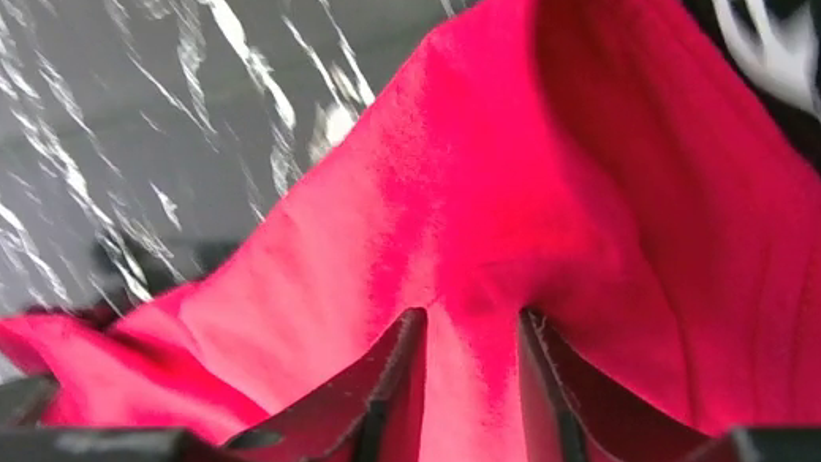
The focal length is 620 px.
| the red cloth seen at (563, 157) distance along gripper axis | 0.7 centimeters |
